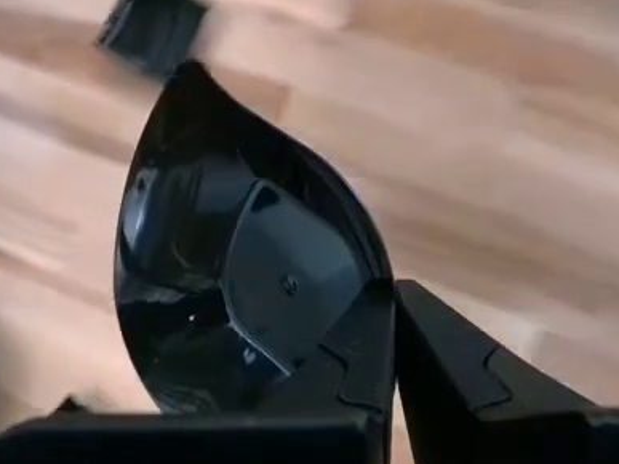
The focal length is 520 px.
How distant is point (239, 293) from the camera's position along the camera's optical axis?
0.13 meters

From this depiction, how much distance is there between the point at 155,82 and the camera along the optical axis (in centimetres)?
35.9

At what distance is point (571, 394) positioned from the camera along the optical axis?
6.1 centimetres

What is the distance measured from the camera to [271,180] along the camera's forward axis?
129 millimetres

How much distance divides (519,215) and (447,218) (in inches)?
1.65

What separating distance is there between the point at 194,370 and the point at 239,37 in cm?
26.4

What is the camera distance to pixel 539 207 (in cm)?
29.5

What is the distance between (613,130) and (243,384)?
0.26m

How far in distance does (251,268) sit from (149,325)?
0.03 metres

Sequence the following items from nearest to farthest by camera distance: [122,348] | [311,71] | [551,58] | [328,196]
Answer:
[328,196] → [551,58] → [311,71] → [122,348]

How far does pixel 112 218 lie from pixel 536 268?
0.28 m

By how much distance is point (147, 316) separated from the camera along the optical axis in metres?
0.14

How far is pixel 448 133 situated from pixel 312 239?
0.21 metres

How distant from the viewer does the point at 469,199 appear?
0.31 metres

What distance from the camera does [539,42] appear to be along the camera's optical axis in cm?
29.4

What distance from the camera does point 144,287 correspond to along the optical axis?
0.14m

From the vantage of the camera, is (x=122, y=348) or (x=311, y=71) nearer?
(x=311, y=71)

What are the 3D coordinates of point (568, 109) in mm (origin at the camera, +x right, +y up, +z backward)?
(152, 72, -290)

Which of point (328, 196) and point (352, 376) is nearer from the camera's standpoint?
point (352, 376)

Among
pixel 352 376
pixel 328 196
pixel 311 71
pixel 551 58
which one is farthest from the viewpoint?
pixel 311 71

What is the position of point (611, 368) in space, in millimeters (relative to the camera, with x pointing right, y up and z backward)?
(173, -78, -286)

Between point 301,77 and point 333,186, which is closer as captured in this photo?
point 333,186

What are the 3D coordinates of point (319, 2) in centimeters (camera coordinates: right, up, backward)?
(0.6, 14.8, -32.8)
